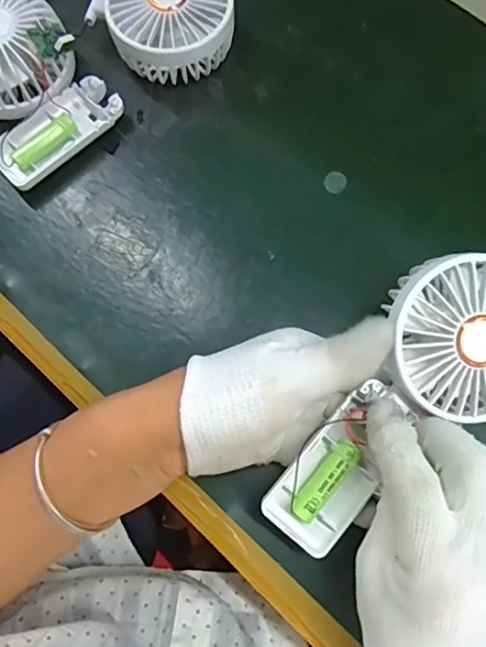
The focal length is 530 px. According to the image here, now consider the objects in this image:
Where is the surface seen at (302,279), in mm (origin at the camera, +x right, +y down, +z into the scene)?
(40, -29, 353)

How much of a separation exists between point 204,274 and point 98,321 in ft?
0.248

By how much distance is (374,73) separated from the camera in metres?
0.391

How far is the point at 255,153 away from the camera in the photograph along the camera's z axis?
14.73 inches

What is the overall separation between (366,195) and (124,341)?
192 millimetres

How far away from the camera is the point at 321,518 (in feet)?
0.957

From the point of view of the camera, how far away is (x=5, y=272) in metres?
0.356

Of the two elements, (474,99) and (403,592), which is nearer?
(403,592)

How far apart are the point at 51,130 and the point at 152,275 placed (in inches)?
4.96

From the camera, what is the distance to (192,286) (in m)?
0.352

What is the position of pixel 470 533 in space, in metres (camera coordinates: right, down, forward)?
(0.099, 0.091, 0.231)

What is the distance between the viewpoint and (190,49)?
0.356m

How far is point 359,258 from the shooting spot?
35.7cm

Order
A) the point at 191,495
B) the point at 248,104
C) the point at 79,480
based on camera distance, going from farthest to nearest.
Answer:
1. the point at 248,104
2. the point at 191,495
3. the point at 79,480

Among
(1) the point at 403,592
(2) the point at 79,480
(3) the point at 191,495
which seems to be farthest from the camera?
(3) the point at 191,495

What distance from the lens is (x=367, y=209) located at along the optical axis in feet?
1.195

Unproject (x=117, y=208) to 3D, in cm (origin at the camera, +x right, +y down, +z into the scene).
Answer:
(-8.7, -8.0, 36.6)

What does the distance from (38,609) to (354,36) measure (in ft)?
1.496

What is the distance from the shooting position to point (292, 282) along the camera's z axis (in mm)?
353

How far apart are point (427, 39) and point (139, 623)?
1.523 ft

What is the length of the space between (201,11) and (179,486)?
314 millimetres

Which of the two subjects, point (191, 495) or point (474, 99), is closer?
point (191, 495)
